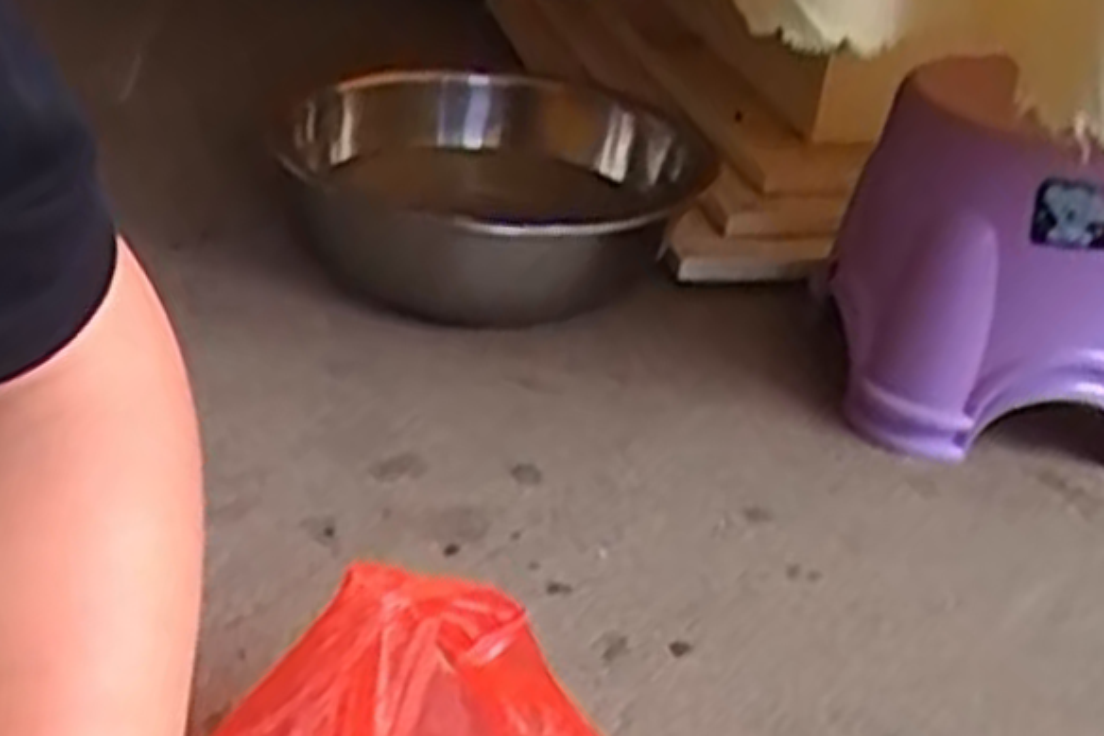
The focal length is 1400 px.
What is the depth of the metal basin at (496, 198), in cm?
118.5
